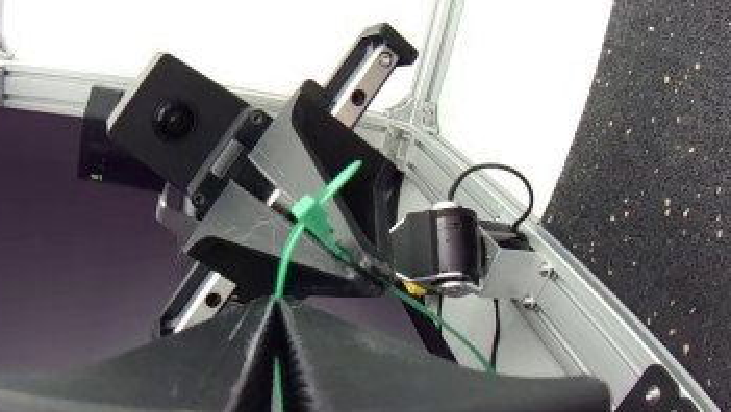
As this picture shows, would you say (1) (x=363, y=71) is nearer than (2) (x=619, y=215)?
Yes

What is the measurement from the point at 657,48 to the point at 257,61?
57.9 cm

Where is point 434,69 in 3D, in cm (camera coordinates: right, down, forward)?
(12.0, -22.6, 77.1)

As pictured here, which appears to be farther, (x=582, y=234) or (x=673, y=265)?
(x=582, y=234)

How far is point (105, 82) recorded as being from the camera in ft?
2.049

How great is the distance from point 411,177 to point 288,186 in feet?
2.097

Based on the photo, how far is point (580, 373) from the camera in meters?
0.387

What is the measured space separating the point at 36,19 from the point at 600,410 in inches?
32.26

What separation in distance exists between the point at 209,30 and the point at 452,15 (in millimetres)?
397

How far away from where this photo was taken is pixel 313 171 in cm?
13.4

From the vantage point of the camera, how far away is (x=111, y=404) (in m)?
0.037

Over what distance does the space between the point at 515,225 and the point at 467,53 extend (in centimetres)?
34.1

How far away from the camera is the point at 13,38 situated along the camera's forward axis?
57.2 centimetres

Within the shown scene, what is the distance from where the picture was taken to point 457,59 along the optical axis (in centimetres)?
73.9

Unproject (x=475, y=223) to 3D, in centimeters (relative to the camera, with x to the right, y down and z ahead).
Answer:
(10.8, 1.8, 45.5)

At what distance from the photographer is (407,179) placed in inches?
32.89

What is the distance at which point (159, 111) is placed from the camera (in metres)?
0.176

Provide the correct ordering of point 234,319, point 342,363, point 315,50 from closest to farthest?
point 342,363
point 234,319
point 315,50

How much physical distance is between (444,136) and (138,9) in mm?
528

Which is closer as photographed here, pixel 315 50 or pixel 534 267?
pixel 534 267

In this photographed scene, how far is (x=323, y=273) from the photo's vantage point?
11.4 cm

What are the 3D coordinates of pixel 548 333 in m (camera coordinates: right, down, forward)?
(0.186, 0.127, 0.437)

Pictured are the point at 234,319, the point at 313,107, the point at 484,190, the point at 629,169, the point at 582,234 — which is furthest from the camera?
the point at 484,190
